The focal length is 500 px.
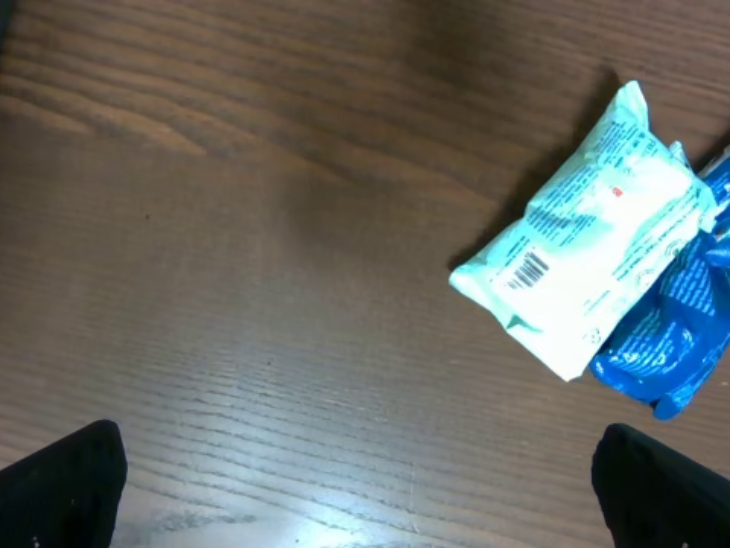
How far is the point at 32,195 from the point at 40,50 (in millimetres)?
76

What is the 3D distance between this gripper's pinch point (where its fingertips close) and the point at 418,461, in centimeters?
18.5

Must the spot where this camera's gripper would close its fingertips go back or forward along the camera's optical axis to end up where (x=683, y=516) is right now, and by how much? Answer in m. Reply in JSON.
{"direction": "back", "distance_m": 0.024}

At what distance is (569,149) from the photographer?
27.0 cm

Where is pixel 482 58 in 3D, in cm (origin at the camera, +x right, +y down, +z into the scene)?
(6.4, -11.6, 26.7)

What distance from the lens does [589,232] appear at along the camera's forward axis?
23.6 centimetres

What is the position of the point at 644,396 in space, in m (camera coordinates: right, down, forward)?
(0.148, 0.065, 0.263)

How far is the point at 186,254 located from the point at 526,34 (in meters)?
0.218

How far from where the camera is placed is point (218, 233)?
25.8cm

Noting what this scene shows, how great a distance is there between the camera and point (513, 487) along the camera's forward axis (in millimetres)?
267

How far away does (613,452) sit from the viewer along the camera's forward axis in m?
0.090

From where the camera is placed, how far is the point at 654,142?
0.768 feet

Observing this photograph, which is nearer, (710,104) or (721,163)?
(721,163)

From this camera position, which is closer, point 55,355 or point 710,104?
point 55,355

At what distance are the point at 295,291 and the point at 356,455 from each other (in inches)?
3.67

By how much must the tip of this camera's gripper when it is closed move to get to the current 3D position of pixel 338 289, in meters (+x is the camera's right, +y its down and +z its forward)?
(-0.012, -0.025, 0.167)

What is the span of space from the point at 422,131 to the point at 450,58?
43 mm

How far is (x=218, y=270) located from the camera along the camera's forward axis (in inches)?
10.16

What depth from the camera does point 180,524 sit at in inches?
10.08

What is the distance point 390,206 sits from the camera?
0.866 feet

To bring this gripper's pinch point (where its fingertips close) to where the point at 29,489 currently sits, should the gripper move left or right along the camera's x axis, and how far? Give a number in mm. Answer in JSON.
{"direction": "left", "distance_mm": 47}

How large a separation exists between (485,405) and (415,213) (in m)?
0.110

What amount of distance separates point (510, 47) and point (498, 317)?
146 millimetres

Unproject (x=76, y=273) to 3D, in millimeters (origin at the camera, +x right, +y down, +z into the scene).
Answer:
(-150, 0, 253)
